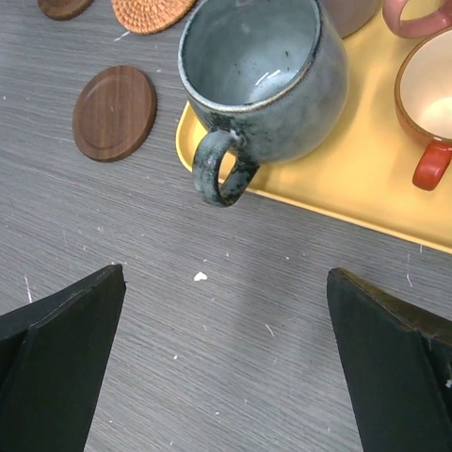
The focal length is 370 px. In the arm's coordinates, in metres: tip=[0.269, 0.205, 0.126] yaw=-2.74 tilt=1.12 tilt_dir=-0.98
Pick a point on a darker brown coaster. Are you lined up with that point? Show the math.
Darker brown coaster: at (116, 105)
Where the gripper would land, going straight down: (288, 288)
Gap right in the picture ≈ -0.146 m
Gap up in the picture ≈ 0.163 m
Picture right, in the arm's axes = (cos(yaw), sin(yaw)) = (cos(-2.74), sin(-2.74)) = (-0.920, -0.391)
Picture up, in the arm's axes = (-sin(yaw), cos(yaw)) = (0.391, -0.920)
Move = gap right × picture right + gap up × picture up = -0.146 × (-0.920, -0.391) + 0.163 × (0.391, -0.920) = (0.198, -0.093) m
Target = tip + move = (0.269, 0.205) + (0.198, -0.093) = (0.467, 0.112) m
Distance to move = √(0.198² + (-0.093)²) = 0.219 m
Lined up (within 0.02 m)? 0.219 ≥ 0.02, so no
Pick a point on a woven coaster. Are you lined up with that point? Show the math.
Woven coaster: at (141, 16)
Where the gripper would land, going straight down: (288, 288)
Gap right in the picture ≈ -0.121 m
Gap up in the picture ≈ 0.245 m
Picture right, in the arm's axes = (cos(yaw), sin(yaw)) = (cos(-2.74), sin(-2.74)) = (-0.920, -0.391)
Picture up, in the arm's axes = (-sin(yaw), cos(yaw)) = (0.391, -0.920)
Move = gap right × picture right + gap up × picture up = -0.121 × (-0.920, -0.391) + 0.245 × (0.391, -0.920) = (0.207, -0.178) m
Target = tip + move = (0.269, 0.205) + (0.207, -0.178) = (0.476, 0.027) m
Distance to move = √(0.207² + (-0.178)²) = 0.273 m
Lined up (within 0.02 m)? 0.273 ≥ 0.02, so no
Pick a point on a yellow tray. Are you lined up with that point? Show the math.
Yellow tray: at (354, 181)
Where the gripper would land, going straight down: (288, 288)
Gap right in the picture ≈ 0.048 m
Gap up in the picture ≈ 0.069 m
Picture right, in the arm's axes = (cos(yaw), sin(yaw)) = (cos(-2.74), sin(-2.74)) = (-0.920, -0.391)
Picture up, in the arm's axes = (-sin(yaw), cos(yaw)) = (0.391, -0.920)
Move = gap right × picture right + gap up × picture up = 0.048 × (-0.920, -0.391) + 0.069 × (0.391, -0.920) = (-0.017, -0.082) m
Target = tip + move = (0.269, 0.205) + (-0.017, -0.082) = (0.252, 0.123) m
Distance to move = √((-0.017)² + (-0.082)²) = 0.084 m
Lined up (within 0.02 m)? 0.084 ≥ 0.02, so no
